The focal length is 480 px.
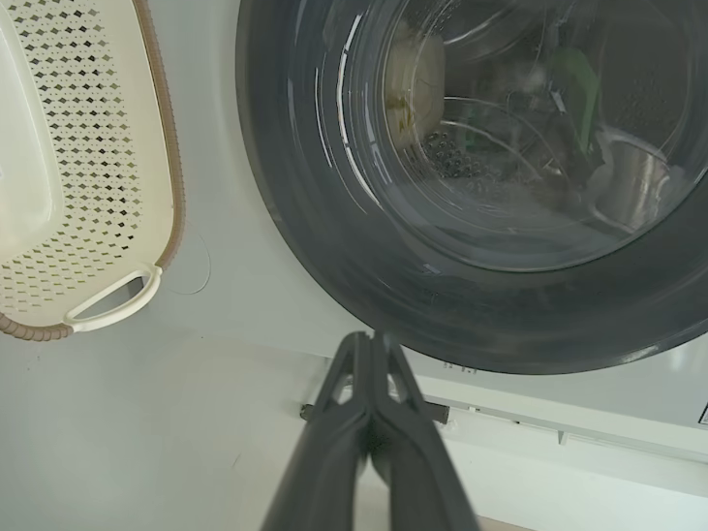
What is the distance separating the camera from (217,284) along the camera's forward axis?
52.4 cm

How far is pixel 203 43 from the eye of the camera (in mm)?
431

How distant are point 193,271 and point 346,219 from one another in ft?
0.61

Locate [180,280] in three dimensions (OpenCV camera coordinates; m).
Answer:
(-0.194, 0.017, 0.534)

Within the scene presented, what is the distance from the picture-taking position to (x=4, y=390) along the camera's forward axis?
0.52 meters

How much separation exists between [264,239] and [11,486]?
0.41 m

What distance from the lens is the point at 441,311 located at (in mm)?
455

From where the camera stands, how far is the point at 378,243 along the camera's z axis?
468 millimetres

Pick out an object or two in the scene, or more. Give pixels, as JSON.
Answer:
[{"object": "basket", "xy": [38, 133]}]

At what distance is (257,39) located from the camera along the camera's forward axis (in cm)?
39.6

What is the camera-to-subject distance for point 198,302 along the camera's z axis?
540 millimetres

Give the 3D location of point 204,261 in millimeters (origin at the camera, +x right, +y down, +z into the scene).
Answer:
(-161, -4, 516)

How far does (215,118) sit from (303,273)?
6.83 inches

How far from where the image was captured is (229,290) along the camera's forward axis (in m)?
0.52
